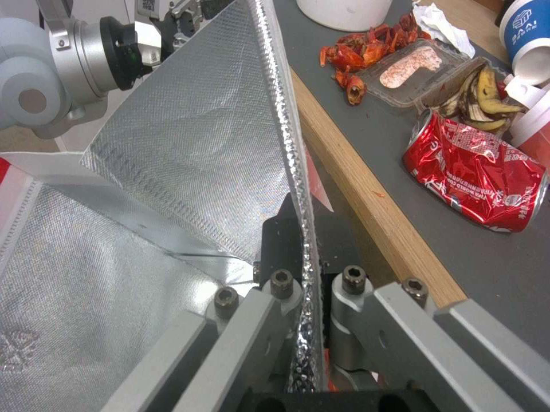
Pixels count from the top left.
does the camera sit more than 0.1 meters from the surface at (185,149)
yes
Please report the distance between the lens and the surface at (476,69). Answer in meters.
Estimated at 0.437 meters.
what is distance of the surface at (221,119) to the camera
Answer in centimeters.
17.6 centimeters or so.
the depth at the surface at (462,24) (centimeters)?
Close to 61.1 centimeters.
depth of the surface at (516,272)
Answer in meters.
Roughly 0.263 meters.
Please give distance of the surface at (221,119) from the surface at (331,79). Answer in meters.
It's about 0.302 meters.
